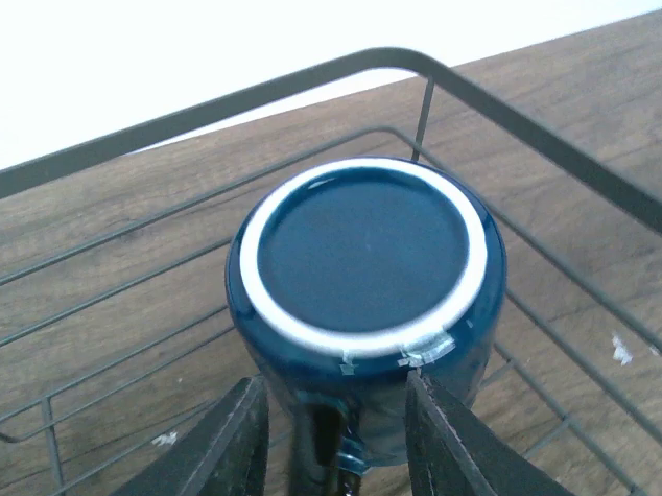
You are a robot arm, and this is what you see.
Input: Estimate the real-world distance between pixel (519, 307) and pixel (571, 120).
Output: I'd say 20 centimetres.
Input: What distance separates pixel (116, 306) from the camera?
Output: That's 24 centimetres.
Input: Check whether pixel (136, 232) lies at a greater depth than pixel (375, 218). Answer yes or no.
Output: Yes
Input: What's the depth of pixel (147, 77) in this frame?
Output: 30 centimetres, roughly.
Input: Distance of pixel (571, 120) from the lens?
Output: About 33 centimetres.
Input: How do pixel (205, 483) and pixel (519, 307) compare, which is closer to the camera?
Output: Pixel (205, 483) is closer to the camera.
